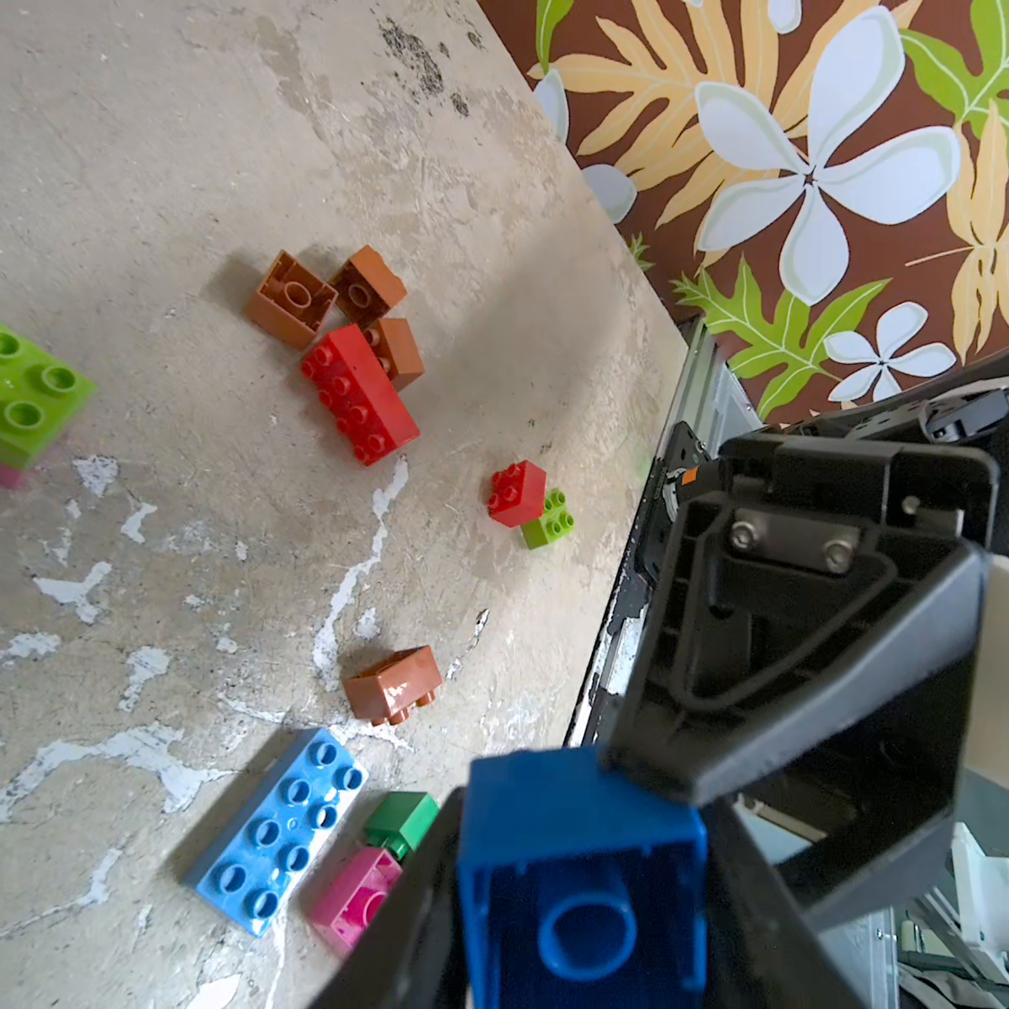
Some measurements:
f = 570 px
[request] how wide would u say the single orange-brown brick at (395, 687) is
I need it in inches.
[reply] 1.1
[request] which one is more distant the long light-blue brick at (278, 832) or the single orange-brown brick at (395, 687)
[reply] single orange-brown brick
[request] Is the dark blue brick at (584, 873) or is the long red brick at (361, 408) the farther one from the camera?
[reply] long red brick
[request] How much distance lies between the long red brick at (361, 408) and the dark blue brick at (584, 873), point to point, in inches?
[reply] 10.4
